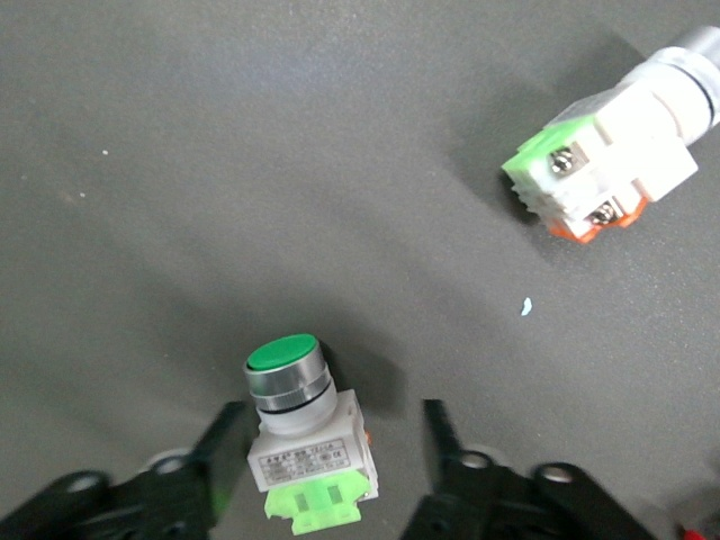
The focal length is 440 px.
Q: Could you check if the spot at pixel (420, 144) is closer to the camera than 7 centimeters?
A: No.
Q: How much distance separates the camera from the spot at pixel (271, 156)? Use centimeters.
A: 14.8 centimeters.
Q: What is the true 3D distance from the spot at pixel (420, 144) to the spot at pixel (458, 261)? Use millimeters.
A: 43 millimeters.
